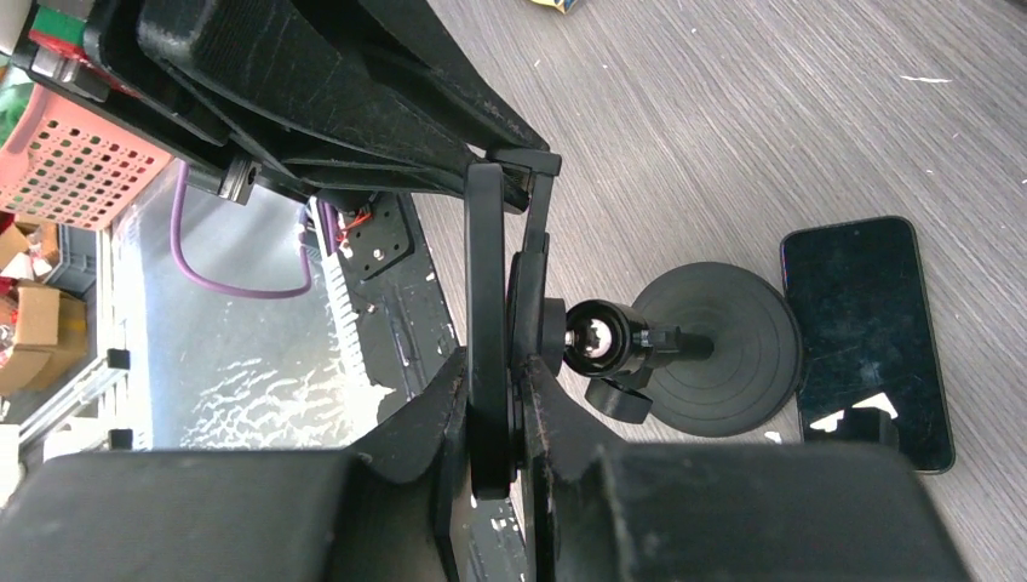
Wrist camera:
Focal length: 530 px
In camera coordinates, the ball joint has a depth of 8.3 inches.
Lengthwise, the phone comes in at around 2.6 inches.
A string stretched from the phone near (488, 267) to the ball joint near (600, 336) would measure 4.7 inches.
